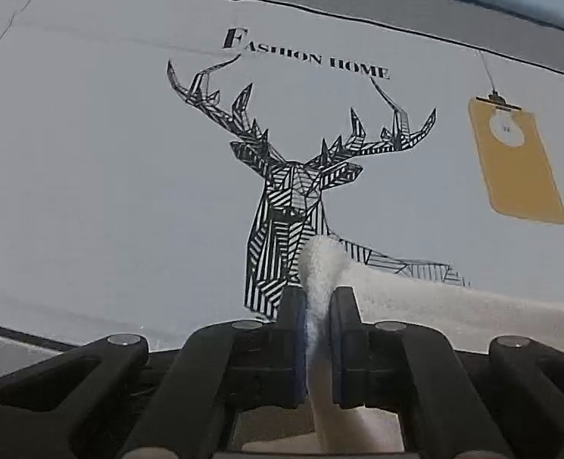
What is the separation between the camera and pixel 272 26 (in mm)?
424

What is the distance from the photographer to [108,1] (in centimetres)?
41.8

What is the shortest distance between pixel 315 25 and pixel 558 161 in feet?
0.73

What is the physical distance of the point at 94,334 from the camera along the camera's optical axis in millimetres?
248

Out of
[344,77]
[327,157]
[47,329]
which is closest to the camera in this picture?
[47,329]

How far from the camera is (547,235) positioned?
1.092 ft

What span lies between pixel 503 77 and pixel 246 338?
16.39 inches

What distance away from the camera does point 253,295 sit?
0.909 ft

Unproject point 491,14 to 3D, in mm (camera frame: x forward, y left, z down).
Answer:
(519, -215, -218)

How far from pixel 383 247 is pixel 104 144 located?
172 millimetres

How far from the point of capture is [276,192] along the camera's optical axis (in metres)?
0.32

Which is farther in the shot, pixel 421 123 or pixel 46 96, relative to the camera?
pixel 421 123

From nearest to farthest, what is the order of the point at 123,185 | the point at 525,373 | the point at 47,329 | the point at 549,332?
1. the point at 525,373
2. the point at 549,332
3. the point at 47,329
4. the point at 123,185

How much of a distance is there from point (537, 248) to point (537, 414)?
28.1 centimetres

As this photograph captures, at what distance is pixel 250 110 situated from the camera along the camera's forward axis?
0.36m

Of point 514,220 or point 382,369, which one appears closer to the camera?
point 382,369

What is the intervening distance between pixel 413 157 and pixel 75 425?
12.53 inches

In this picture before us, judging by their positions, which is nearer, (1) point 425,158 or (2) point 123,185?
(2) point 123,185

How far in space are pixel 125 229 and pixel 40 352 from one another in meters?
0.08

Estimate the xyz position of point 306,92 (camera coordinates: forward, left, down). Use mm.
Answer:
(380, -17, -94)

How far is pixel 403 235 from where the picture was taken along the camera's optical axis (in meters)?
0.32

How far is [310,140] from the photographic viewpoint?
352 mm

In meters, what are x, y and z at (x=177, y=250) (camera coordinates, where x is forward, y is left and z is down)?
(0.285, 0.053, 0.011)
